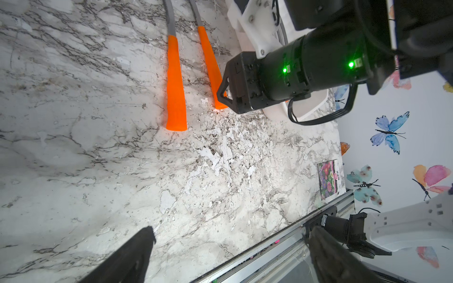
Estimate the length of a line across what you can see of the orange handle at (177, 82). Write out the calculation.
Physical size ≈ 12.5 cm
Endpoints: (176, 131), (178, 50)
Size in pixels = √((178 - 176)² + (131 - 50)²) = 81 px
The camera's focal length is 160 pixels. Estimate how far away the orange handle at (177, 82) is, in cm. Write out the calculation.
Depth = focal length × physical size / size in pixels = 160 × 12.5 / 81 = 24.7 cm
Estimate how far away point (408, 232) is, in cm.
28.1
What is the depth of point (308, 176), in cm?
48.6
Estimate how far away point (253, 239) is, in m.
0.329
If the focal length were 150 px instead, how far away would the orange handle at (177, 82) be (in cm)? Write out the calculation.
Depth = focal length × physical size / size in pixels = 150 × 12.5 / 81 = 23.1 cm
